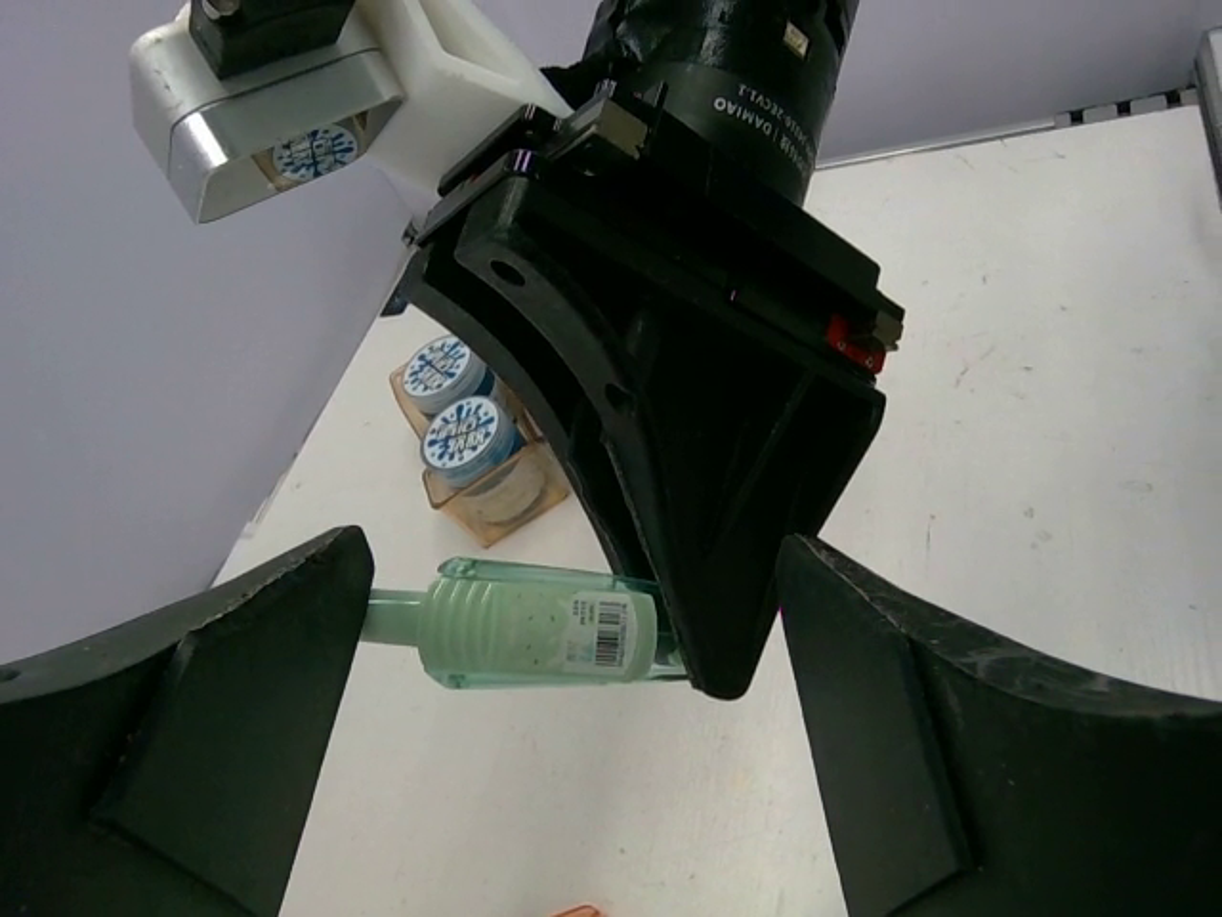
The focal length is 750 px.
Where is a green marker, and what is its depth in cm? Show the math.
Position in the image: (535, 627)
Endpoints: (524, 564), (524, 684)
Size in pixels = 684 - 564 = 120 px
Actual size ≈ 2.4 cm
Depth = focal length × actual size / size in pixels = 750 × 2.4 / 120 = 15.0 cm
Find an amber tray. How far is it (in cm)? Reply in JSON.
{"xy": [442, 497], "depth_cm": 49.3}
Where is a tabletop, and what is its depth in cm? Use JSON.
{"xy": [1070, 383], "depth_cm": 43.3}
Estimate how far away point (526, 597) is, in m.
0.151
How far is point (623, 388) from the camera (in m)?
0.148
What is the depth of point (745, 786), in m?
0.379
